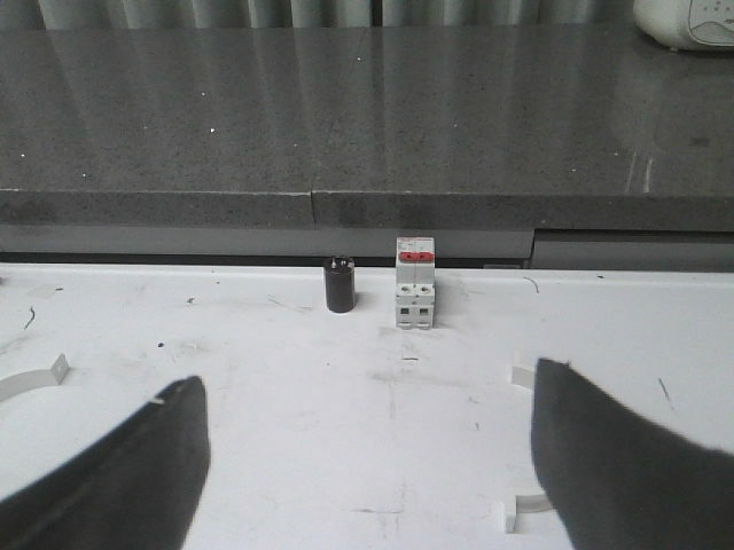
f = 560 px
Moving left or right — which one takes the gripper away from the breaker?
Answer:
left
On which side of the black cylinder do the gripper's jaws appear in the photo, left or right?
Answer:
right
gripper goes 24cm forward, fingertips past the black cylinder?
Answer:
No.
